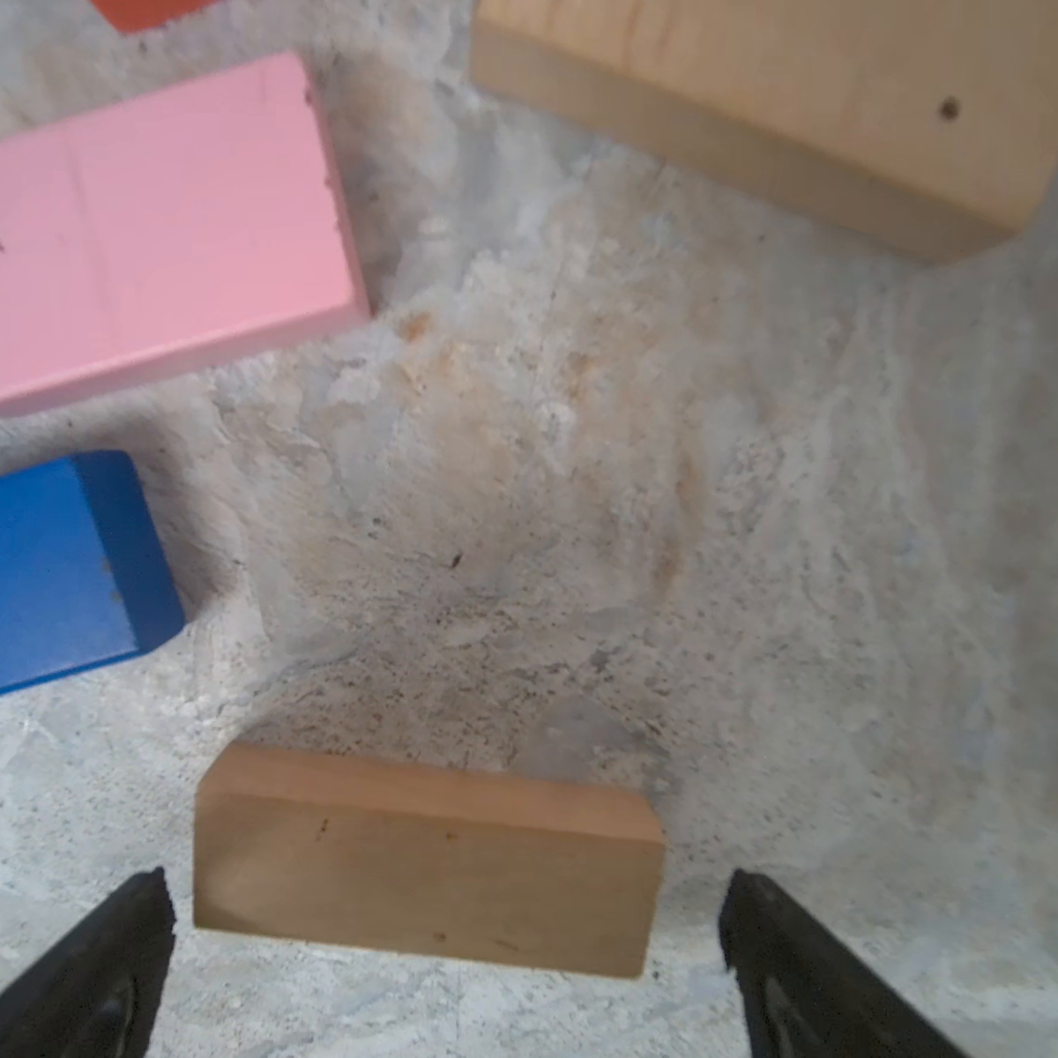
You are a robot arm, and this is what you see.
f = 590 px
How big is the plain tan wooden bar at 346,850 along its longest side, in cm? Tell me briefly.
About 7.5cm, I think.
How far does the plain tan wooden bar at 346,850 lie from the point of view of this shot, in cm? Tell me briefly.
9.5cm.
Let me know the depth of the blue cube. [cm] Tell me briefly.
Approximately 8.6cm.
